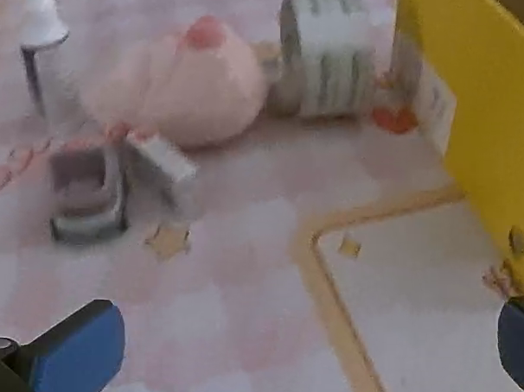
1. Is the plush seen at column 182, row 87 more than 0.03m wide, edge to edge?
Yes.
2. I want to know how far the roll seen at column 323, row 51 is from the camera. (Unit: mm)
It's 378mm away.
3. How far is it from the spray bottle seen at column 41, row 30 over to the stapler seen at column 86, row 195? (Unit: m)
It comes to 0.119m.
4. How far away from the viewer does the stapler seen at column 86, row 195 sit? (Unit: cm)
That's 31.8cm.
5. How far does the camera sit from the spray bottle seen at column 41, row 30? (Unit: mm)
About 366mm from the camera.
